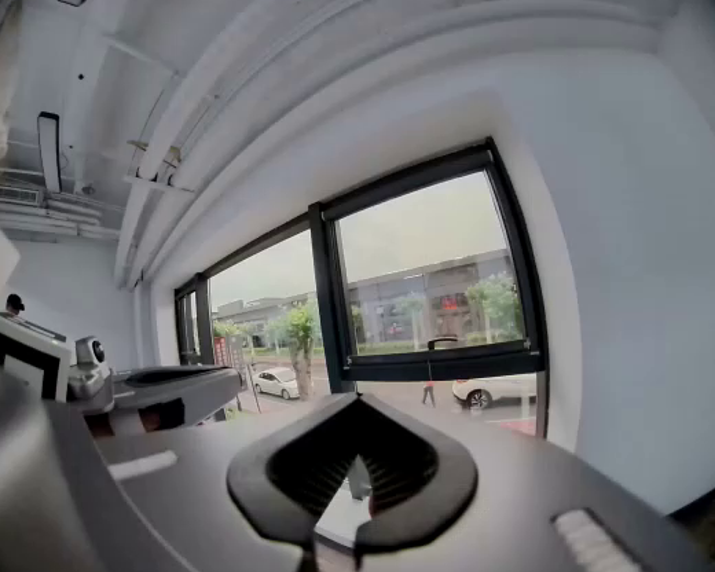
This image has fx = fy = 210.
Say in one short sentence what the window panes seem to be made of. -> The window panes seem to be made of clear glass.
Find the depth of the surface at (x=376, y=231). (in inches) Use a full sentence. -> From the viewpoint of this photo, the surface at (x=376, y=231) is 37.9 in away.
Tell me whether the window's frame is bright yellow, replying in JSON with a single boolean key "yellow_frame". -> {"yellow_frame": false}
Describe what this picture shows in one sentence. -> A wide-angle view of a white room with exposed ceiling pipes shows grey and black equipment in front of dark-framed windows, with white cars, trees and a building outside.
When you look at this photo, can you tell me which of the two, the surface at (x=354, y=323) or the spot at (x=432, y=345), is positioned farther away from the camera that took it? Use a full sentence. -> For the surface at (x=354, y=323) versus the spot at (x=432, y=345), the deeper object is the surface at (x=354, y=323).
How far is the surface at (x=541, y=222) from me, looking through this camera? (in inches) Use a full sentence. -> In camera coordinates, the surface at (x=541, y=222) has a depth of 18.4 in.
